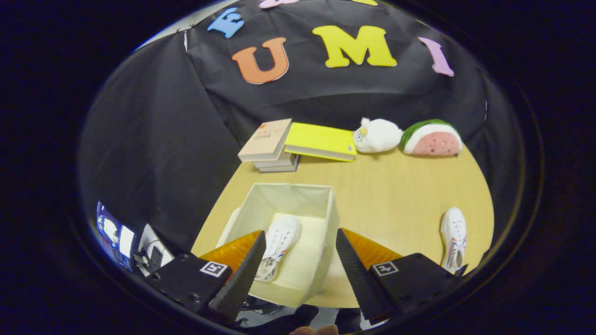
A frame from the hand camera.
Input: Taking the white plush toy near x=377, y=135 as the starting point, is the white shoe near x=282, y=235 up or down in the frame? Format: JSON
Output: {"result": "down"}
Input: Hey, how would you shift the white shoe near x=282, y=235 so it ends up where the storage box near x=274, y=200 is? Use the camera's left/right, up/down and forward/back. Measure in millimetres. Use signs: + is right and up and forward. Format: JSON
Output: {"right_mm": -22, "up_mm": 96, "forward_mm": 32}
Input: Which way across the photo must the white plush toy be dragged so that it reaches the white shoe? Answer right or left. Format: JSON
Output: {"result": "left"}
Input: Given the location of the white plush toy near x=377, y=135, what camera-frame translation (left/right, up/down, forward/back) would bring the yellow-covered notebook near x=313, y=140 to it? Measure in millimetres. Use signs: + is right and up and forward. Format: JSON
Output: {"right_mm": 232, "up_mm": 18, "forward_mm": -58}
